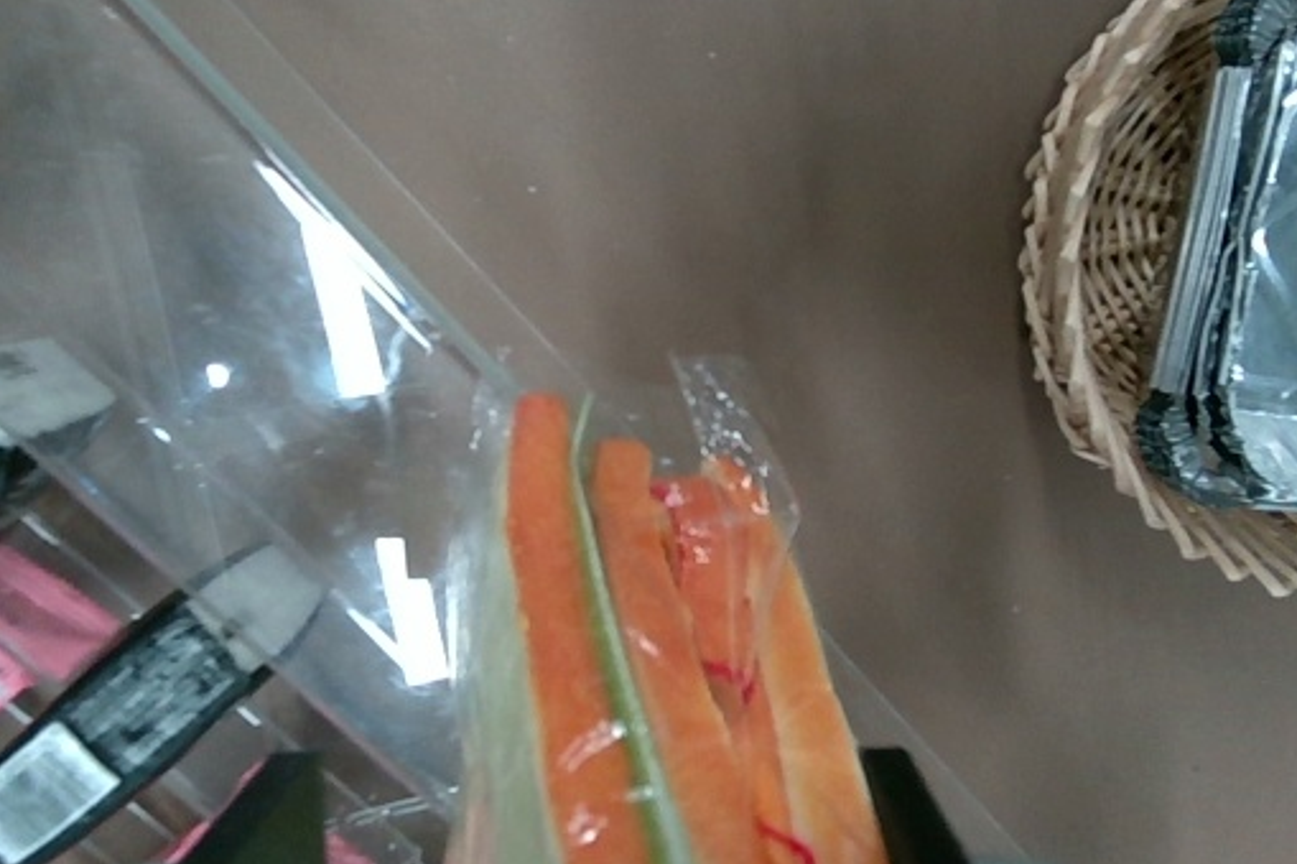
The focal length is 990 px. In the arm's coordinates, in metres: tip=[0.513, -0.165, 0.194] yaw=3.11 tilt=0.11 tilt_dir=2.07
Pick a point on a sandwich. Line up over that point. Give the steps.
Sandwich: pixel (663, 770)
Where the gripper would land: (599, 764)
Gap right in the image ≈ 0.010 m
Gap up in the image ≈ 0.012 m
Image right, in the arm's axes = (cos(yaw), sin(yaw)) = (cos(3.11), sin(3.11)) = (-1.000, 0.032)
Image up, in the arm's axes = (-sin(yaw), cos(yaw)) = (-0.032, -1.000)
Move = gap right × image right + gap up × image up = 0.010 × (-1.000, 0.032) + 0.012 × (-0.032, -1.000) = (-0.010, -0.012) m
Goal = tip + move = (0.513, -0.165) + (-0.010, -0.012) = (0.503, -0.177) m
Distance to move = √((-0.010)² + (-0.012)²) = 0.016 m
Lined up to begin with (within 0.02 m)? 0.016 < 0.02, so yes
